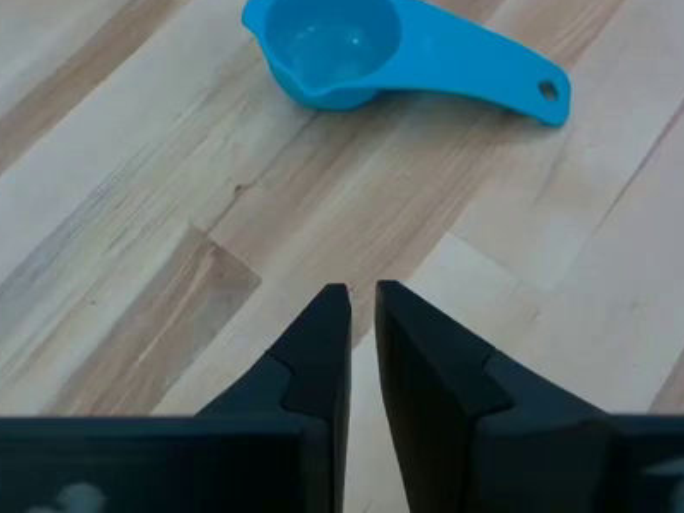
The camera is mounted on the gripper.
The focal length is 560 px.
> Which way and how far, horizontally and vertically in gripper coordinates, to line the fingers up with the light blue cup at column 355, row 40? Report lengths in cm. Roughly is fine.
1 centimeter right, 4 centimeters up.
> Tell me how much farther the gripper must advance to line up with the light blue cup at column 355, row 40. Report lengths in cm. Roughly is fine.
Roughly 16 centimeters.
